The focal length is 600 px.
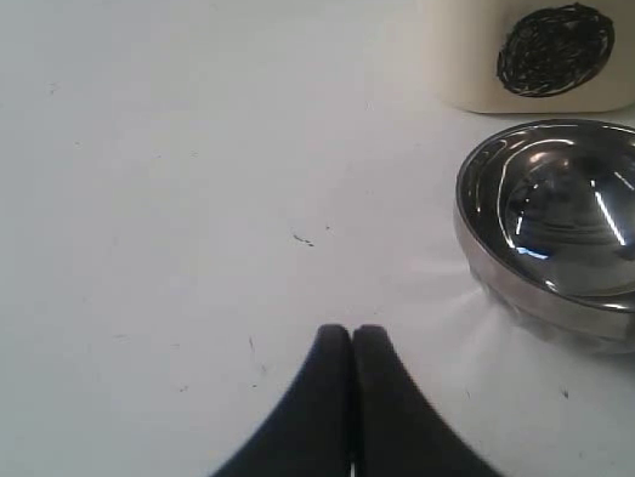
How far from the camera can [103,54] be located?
487 mm

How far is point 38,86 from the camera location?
1.480 feet

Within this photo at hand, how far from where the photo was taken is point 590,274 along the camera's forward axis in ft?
0.826

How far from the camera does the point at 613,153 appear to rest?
26.8 centimetres

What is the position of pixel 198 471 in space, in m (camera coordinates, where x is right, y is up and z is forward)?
(-0.044, -0.087, 0.233)

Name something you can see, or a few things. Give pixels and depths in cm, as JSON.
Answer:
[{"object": "circle bin", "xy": [550, 32], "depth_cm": 33.5}, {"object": "steel bowl", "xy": [588, 230], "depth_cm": 25.8}]

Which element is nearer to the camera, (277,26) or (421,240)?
(421,240)

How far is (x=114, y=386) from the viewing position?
261 mm

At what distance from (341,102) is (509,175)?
0.173 metres

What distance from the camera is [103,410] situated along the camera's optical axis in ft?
0.833

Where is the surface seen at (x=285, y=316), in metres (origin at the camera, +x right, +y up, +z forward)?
(-0.015, -0.036, 0.283)

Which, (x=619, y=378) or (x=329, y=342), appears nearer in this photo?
(x=329, y=342)

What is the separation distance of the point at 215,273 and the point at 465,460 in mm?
242

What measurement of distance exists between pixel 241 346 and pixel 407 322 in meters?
0.076

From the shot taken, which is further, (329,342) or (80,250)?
(80,250)

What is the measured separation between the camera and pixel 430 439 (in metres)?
0.078

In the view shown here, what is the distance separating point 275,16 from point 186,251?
0.295 metres

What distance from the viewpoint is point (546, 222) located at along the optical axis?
26.7 cm
